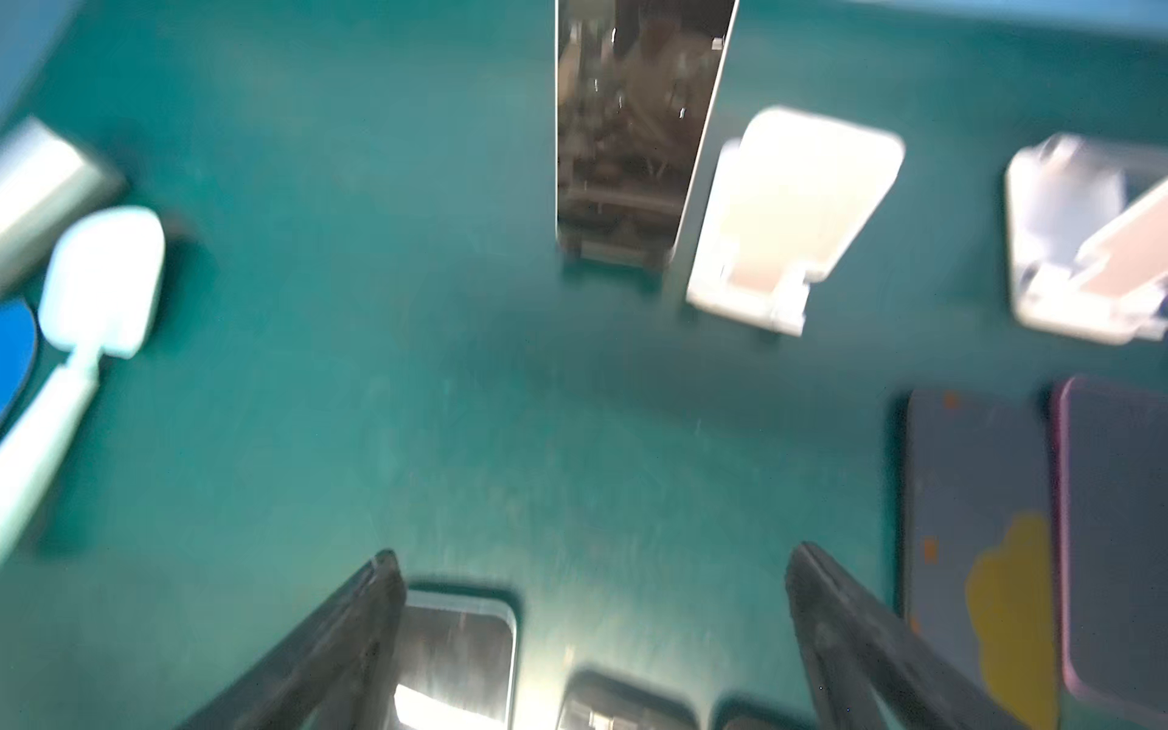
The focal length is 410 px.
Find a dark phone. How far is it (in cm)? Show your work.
Location: (974, 505)
Opposite edges: (900, 562), (1053, 557)
Size in pixels = sqrt((1053 - 900)^2 + (562 - 557)^2) = 153 px
Real size: about 8.1 cm
Distance = focal length * real size / size in pixels = 410 * 8.1 / 153 = 21.7 cm
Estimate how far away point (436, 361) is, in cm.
25.5
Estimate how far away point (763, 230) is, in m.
0.209
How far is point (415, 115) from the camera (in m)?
0.305
